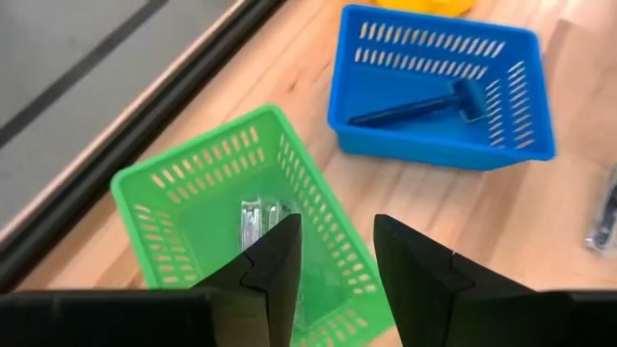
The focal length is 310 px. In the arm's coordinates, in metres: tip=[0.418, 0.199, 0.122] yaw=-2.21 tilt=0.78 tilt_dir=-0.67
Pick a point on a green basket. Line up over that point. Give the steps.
Green basket: at (180, 191)
Going straight down, the gripper lands at: (320, 276)
Gap right in the image: about -0.099 m
Gap up in the image: about 0.055 m
Image right, in the arm's axes = (cos(yaw), sin(yaw)) = (cos(-2.21), sin(-2.21)) = (-0.597, -0.803)
Image up, in the arm's axes = (-sin(yaw), cos(yaw)) = (0.803, -0.597)
Move = gap right * image right + gap up * image up = -0.099 * (-0.597, -0.803) + 0.055 * (0.803, -0.597) = (0.103, 0.047) m
Goal = tip + move = (0.418, 0.199) + (0.103, 0.047) = (0.521, 0.246) m
Distance to move = sqrt(0.103^2 + 0.047^2) = 0.113 m
Lined up to begin with (within 0.02 m)? 0.113 >= 0.02, so no
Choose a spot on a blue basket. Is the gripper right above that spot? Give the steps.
Blue basket: at (408, 52)
Going straight down, the gripper lands at: (320, 276)
Gap right in the image: about 0.076 m
Gap up in the image: about 0.181 m
Image right, in the arm's axes = (cos(yaw), sin(yaw)) = (cos(-2.21), sin(-2.21)) = (-0.597, -0.803)
Image up, in the arm's axes = (-sin(yaw), cos(yaw)) = (0.803, -0.597)
Move = gap right * image right + gap up * image up = 0.076 * (-0.597, -0.803) + 0.181 * (0.803, -0.597) = (0.100, -0.169) m
Goal = tip + move = (0.418, 0.199) + (0.100, -0.169) = (0.518, 0.030) m
Distance to move = sqrt(0.100^2 + (-0.169)^2) = 0.196 m
Lined up (within 0.02 m)? 0.196 >= 0.02, so no
